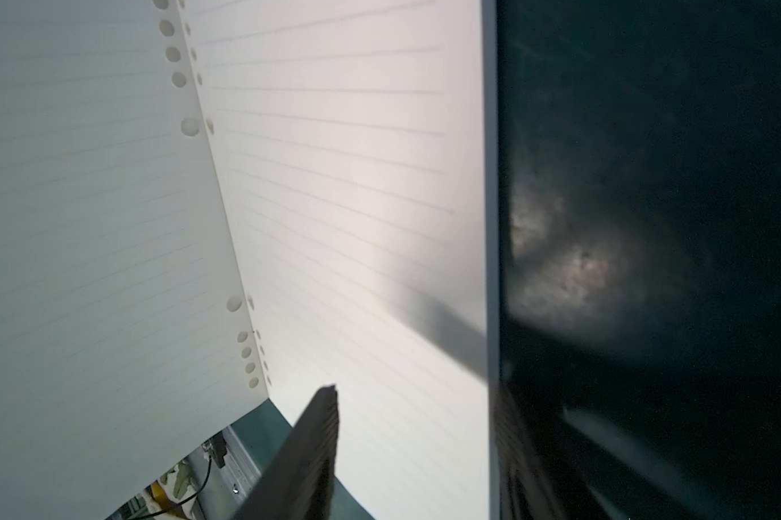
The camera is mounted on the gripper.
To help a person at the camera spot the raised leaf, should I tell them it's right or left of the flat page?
left
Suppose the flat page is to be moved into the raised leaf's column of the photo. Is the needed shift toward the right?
no
